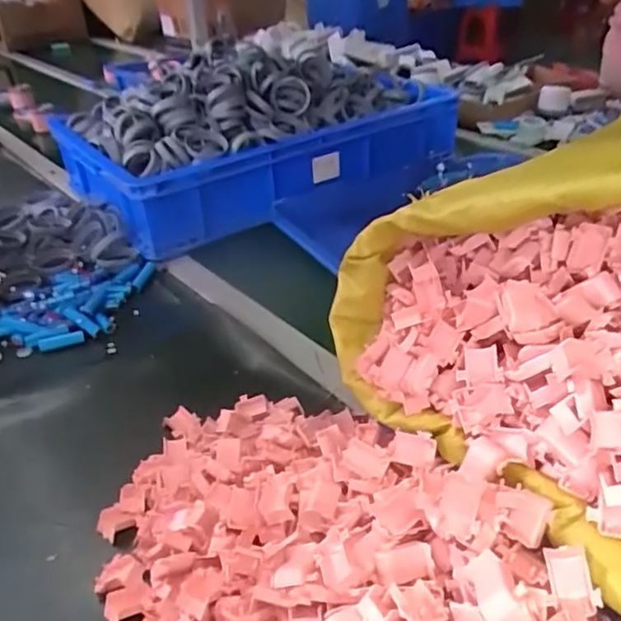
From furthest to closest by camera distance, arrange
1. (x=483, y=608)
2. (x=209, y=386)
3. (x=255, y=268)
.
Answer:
(x=255, y=268) → (x=209, y=386) → (x=483, y=608)

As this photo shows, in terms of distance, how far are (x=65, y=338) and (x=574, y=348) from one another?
0.575 metres

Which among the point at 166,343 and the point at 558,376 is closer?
the point at 558,376

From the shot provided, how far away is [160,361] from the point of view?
69.6 centimetres

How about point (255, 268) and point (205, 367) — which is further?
point (255, 268)

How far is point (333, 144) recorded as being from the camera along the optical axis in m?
0.969

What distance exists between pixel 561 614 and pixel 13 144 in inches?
58.62

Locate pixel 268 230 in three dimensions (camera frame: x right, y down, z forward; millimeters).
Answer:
(-61, -116, 903)

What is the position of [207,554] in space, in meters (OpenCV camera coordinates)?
(-0.073, 0.174, 0.445)

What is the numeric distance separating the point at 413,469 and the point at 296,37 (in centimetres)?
152.1

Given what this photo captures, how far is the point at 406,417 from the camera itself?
1.441 feet

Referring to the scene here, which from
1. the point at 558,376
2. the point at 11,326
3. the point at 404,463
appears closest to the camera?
the point at 558,376

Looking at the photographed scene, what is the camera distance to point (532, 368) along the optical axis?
14.71 inches

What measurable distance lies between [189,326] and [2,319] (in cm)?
22.7

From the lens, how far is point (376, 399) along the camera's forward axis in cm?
45.6

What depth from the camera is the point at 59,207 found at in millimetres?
996

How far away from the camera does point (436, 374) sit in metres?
0.440

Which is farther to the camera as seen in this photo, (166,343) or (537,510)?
(166,343)

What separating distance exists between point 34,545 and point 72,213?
549 millimetres

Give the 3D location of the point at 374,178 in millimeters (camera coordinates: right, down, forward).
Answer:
(108, -223, 1057)

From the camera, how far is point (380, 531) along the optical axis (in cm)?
38.8

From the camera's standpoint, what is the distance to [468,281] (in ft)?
1.472

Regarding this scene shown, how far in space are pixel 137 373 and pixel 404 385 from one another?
0.353 m
